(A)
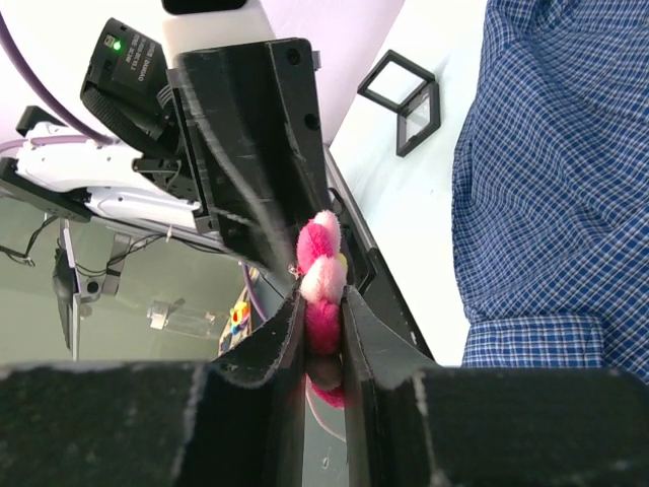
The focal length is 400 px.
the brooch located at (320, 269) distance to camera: 0.122 metres.
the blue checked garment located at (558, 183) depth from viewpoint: 0.277 metres.
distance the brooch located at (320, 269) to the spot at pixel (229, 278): 0.958 metres.
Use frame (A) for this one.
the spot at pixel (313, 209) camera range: 0.181 metres.
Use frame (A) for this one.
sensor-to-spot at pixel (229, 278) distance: 1.042 metres.
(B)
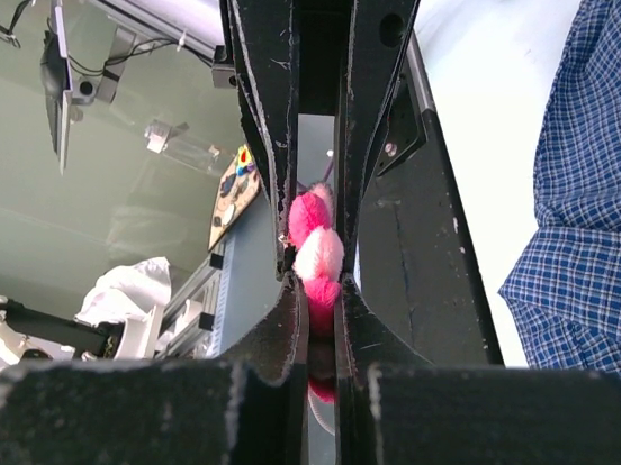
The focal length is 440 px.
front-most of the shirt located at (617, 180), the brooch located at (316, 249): The brooch.
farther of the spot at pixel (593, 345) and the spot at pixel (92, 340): The spot at pixel (92, 340).
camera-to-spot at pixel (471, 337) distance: 0.295 metres.
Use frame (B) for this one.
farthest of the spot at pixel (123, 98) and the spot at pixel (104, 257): The spot at pixel (104, 257).
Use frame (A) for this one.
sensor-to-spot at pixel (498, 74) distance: 0.310 metres.
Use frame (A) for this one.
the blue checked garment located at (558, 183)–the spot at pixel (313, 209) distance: 0.196 metres.
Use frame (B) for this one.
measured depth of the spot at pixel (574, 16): 0.318 metres.
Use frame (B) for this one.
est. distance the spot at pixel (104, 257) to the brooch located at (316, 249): 1.583 metres.
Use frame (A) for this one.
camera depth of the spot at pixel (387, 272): 0.454 metres.
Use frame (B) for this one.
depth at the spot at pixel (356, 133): 0.140 metres.
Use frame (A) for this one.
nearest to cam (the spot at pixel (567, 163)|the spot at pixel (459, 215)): The spot at pixel (567, 163).
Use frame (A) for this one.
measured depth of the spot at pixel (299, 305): 0.117 metres.
